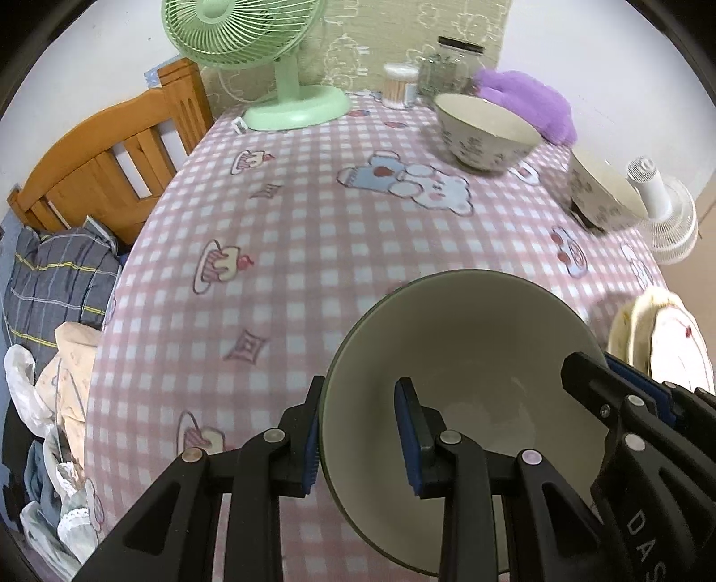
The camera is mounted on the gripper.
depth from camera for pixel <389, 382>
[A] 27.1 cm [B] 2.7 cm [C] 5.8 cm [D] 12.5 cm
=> D
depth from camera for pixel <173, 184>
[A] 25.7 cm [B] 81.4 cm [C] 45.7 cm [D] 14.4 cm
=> A
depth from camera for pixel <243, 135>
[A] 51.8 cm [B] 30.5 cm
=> B
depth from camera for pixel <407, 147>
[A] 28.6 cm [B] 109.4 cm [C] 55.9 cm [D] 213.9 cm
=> A
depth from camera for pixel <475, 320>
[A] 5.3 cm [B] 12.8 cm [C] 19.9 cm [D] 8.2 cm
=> B
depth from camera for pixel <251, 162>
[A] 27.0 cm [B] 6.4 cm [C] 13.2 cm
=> A
